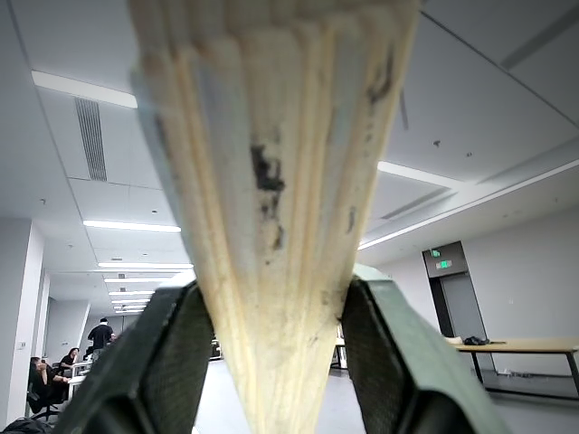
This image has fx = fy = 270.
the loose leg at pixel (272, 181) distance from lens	2.1 inches.
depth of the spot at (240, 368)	3.6 inches.
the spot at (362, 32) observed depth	1.7 inches.
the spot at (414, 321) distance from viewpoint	2.4 inches.
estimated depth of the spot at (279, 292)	2.8 inches.
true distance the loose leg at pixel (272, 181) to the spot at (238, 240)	0.6 inches.
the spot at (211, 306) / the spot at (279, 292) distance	0.8 inches.
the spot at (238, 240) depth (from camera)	2.4 inches.
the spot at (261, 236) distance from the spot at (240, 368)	2.1 inches.
